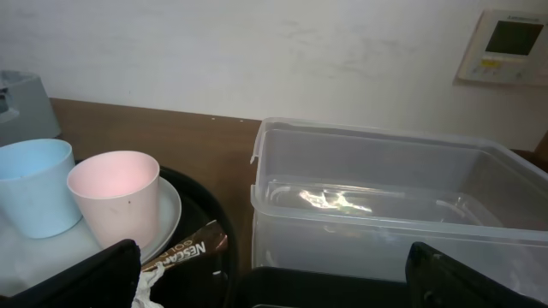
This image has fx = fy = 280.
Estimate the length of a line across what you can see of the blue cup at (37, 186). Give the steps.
Actual size ≈ 10.1 cm
Opposite edges: (31, 141), (44, 237)
Size in pixels = sqrt((44 - 31)^2 + (237 - 141)^2) = 97 px
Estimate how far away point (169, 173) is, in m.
0.384
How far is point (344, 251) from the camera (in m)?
0.257
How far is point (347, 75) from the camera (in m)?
0.585
